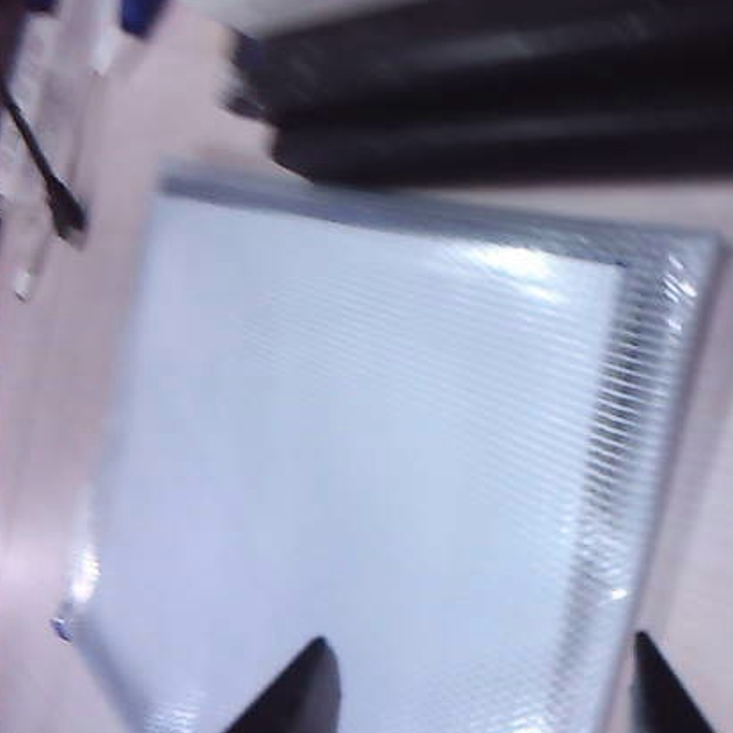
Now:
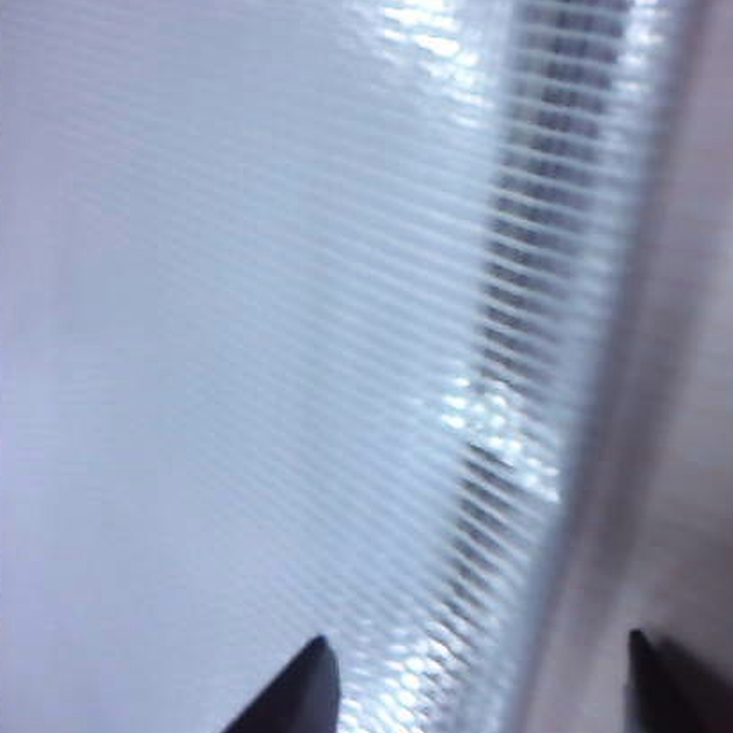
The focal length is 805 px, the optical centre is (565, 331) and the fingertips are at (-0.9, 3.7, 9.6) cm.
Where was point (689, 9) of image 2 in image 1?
[698, 325]
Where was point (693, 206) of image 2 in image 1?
[701, 422]
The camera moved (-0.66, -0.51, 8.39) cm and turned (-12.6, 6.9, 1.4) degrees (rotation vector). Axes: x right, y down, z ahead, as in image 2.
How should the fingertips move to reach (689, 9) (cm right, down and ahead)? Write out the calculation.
Same point in image 1: (698, 325)
Lens distortion: small
With the camera's turn undone = (698, 325) rotated by (12.6, -6.9, -1.4) degrees = (599, 144)
Shift in y = 144 − 9 = 135 px
Pixels from centre = 144 − 331 = -187 px
Depth = (focal length × move down − pixels from centre × move ahead) / shift = (805 × (-0.51) − (-187) × 8.39) / 135 = (-410.55 − (-1568.93)) / 135 = 1158.38 / 135 = 8.6 cm
Right of the camera = (x − centre x) × depth / focal length = (689 − 565) × 8.6 / 805 = 1.3 cm
Down from the camera = (y − centre y) × depth / focal length = (9 − 331) × 8.6 / 805 = -3.4 cm
Offset = (right, down, depth) − fingertips = (1.3, -3.4, 8.6) − (-0.9, 3.7, 9.6) = (2.2, -7.1, -1.0) cm
If I closed now, would that point be between the fingertips? no
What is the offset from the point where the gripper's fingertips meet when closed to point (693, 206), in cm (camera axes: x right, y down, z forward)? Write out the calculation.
Same point in image 1: (701, 422)
Lens distortion: small
With the camera's turn undone = (701, 422) rotated by (12.6, -6.9, -1.4) degrees = (602, 242)
Shift in x = 602 − 693 = -91 px
Pixels from centre = 602 − 565 = 37 px
Depth = (focal length × move right − pixels from centre × move ahead) / shift = (805 × (-0.66) − 37 × 8.39) / (-91) = (-531.3 − 310.43) / (-91) = -841.73 / (-91) = 9.2 cm
Right of the camera = (x − centre x) × depth / focal length = (693 − 565) × 9.2 / 805 = 1.5 cm
Down from the camera = (y − centre y) × depth / focal length = (206 − 331) × 9.2 / 805 = -1.4 cm
Offset = (right, down, depth) − fingertips = (1.5, -1.4, 9.2) − (-0.9, 3.7, 9.6) = (2.4, -5.1, -0.4) cm
If I closed now, would that point be between the fingertips? no
